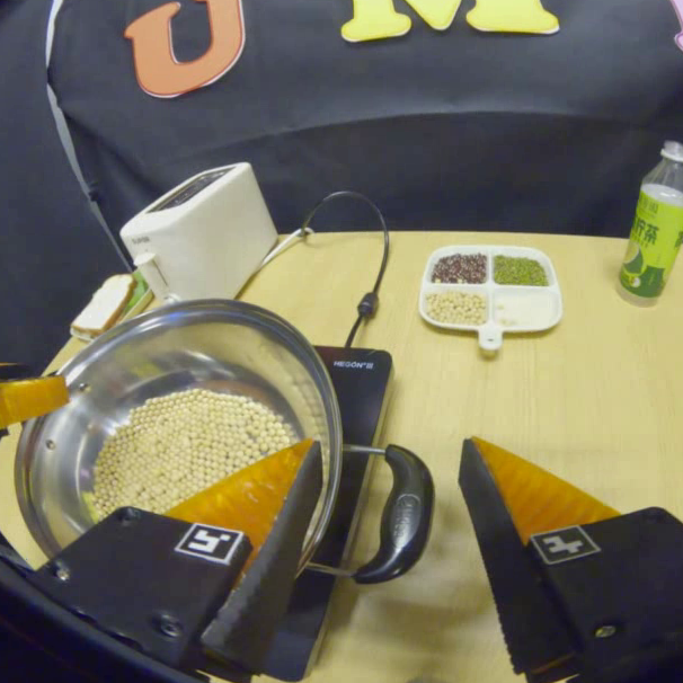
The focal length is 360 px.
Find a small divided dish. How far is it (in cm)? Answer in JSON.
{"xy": [524, 305], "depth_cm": 38.1}
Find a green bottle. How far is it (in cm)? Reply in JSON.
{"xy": [664, 198], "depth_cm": 27.5}
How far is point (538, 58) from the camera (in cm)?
40.7
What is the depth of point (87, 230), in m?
0.64
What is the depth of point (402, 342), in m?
0.38
